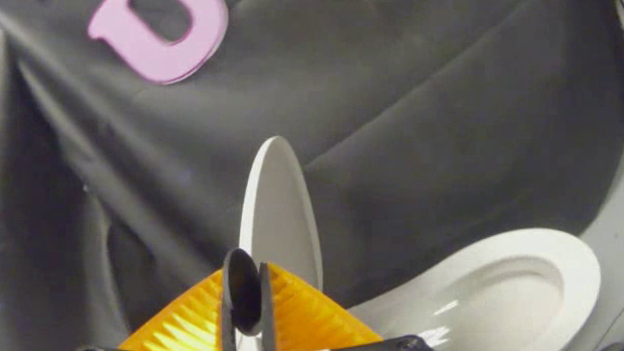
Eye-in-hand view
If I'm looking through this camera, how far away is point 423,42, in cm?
Approx. 49.8 centimetres.
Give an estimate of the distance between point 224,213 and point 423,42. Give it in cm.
Approx. 51.8 centimetres.
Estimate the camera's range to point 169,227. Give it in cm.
Approx. 61.4 centimetres.
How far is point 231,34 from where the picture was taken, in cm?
Approx. 51.8 centimetres.
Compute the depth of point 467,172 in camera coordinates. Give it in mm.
Approx. 580 millimetres.
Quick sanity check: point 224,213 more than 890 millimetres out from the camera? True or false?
False.
